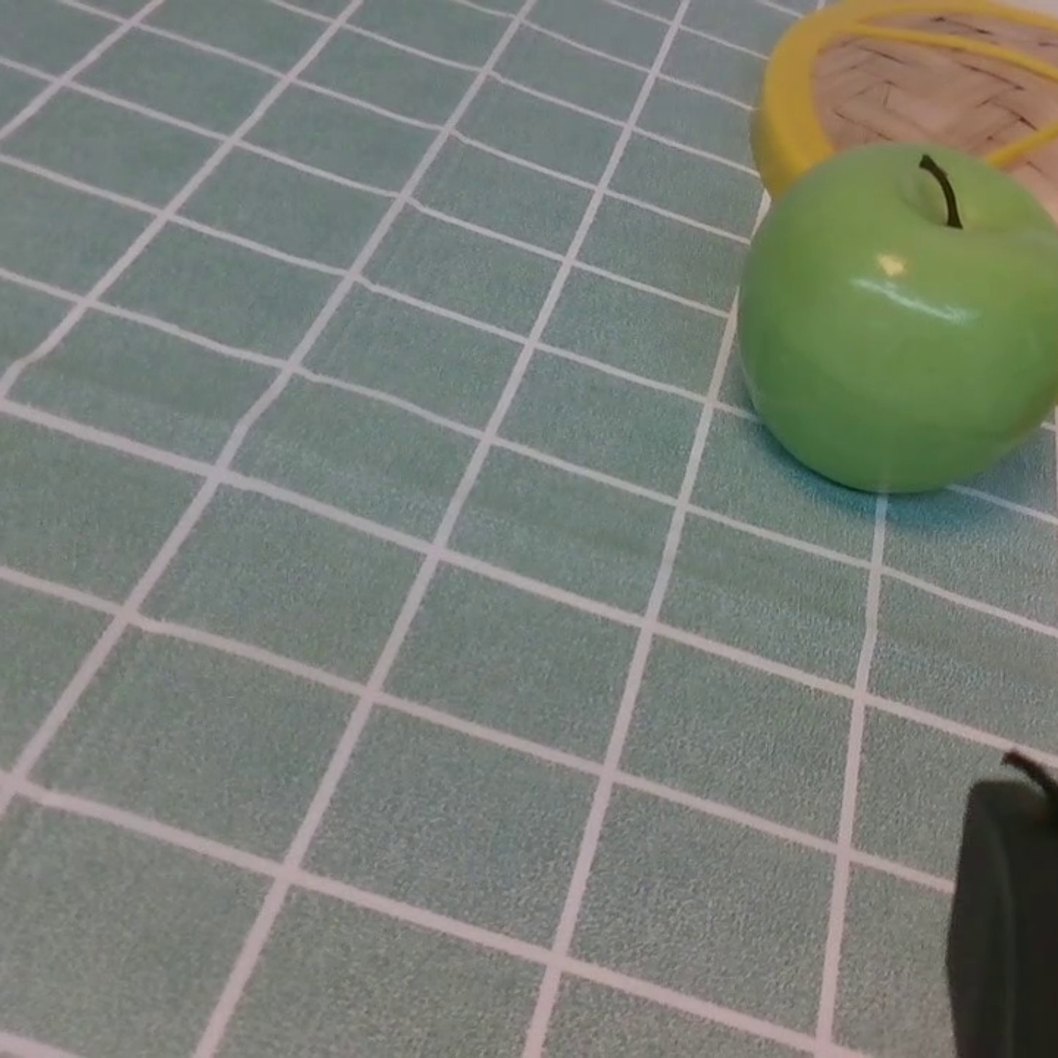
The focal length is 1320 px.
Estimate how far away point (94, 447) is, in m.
0.277
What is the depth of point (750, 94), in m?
0.452
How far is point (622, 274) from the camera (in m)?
0.365
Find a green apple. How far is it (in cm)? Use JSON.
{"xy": [913, 296], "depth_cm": 28.3}
